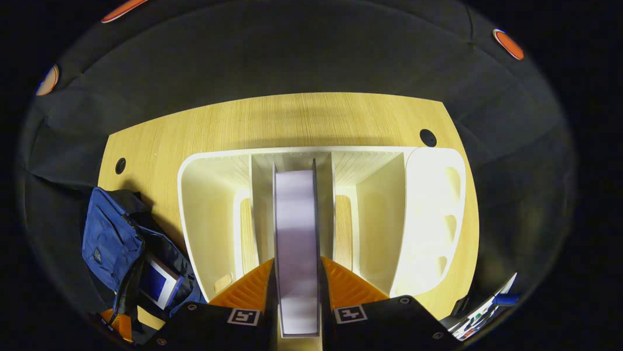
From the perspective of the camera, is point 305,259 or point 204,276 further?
point 204,276

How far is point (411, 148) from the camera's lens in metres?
0.184

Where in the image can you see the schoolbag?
(110,239)

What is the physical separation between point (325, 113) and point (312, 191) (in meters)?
0.323

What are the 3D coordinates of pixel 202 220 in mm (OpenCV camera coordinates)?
(-146, 68, 215)

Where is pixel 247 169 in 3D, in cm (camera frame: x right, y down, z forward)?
(-7.5, -0.8, 21.0)

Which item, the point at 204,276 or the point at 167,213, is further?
the point at 167,213

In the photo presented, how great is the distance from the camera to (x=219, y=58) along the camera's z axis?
0.720 feet

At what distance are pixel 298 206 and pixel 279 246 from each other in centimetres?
3.6

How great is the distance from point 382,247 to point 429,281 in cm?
10.3

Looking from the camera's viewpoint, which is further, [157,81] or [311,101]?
[311,101]

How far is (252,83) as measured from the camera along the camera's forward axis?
329mm

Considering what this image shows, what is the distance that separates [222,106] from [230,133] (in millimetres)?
95

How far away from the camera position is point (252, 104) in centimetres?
39.7

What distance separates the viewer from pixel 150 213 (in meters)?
0.313

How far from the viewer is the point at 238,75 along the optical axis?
11.35 inches

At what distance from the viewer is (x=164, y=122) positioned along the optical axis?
36.8cm

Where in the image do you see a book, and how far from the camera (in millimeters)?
[160,283], 228 millimeters

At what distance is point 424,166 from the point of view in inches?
7.39
